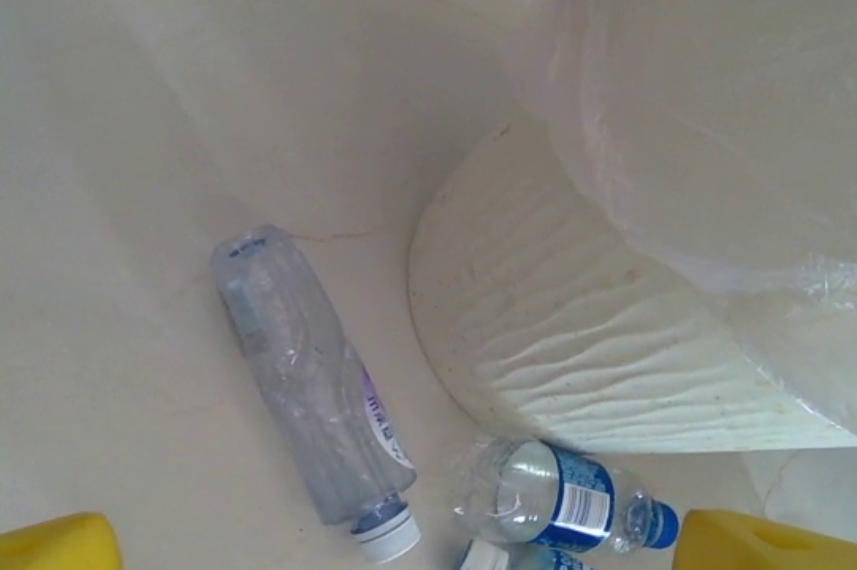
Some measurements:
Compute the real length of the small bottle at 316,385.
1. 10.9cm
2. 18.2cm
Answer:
2
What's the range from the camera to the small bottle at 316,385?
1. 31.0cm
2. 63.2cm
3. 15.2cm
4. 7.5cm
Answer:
1
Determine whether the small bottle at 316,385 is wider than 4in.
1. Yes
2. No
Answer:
2
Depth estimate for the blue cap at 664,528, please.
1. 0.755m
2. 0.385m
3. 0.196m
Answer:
2
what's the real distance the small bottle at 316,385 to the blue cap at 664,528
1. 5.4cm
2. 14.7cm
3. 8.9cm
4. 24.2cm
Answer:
4
